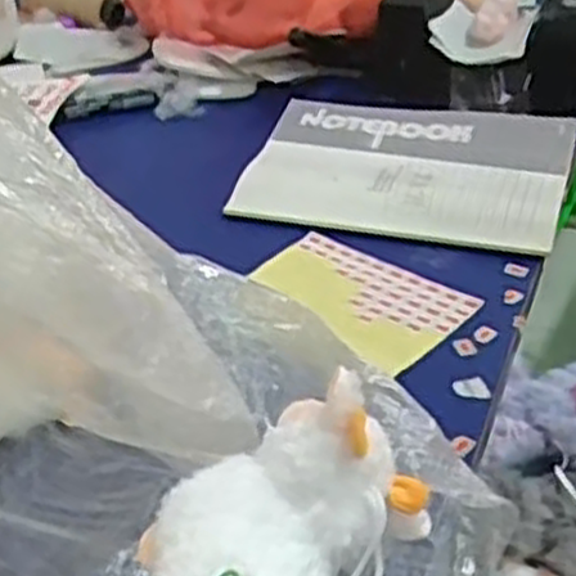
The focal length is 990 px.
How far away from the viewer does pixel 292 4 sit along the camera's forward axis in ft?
2.520

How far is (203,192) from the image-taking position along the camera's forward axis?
2.096ft

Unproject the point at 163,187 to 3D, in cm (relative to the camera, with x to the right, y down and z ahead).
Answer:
(-8.2, -6.7, 65.2)

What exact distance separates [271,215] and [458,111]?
0.538 feet

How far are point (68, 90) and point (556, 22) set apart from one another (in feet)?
1.193

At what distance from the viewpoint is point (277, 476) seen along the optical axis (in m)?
0.350

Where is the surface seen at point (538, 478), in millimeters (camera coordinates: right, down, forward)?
(196, 150, 791)

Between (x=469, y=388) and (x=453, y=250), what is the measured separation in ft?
0.398

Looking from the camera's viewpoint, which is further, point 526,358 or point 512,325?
point 526,358

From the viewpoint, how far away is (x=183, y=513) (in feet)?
1.116

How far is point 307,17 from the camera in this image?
784 mm

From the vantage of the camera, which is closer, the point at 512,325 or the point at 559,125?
the point at 512,325

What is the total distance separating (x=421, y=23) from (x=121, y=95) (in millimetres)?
230

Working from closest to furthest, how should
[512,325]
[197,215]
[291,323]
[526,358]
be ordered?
1. [291,323]
2. [512,325]
3. [197,215]
4. [526,358]

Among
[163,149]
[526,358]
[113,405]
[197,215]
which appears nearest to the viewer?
[113,405]

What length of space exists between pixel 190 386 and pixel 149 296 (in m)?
0.040

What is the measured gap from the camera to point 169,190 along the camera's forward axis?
648mm

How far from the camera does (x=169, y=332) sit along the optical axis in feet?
1.202

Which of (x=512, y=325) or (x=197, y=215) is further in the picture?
(x=197, y=215)

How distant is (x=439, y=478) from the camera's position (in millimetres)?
390

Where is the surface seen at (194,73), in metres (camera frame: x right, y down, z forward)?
(-0.073, -0.167, 0.773)

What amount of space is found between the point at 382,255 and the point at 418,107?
15.5 centimetres

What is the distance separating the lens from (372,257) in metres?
0.582
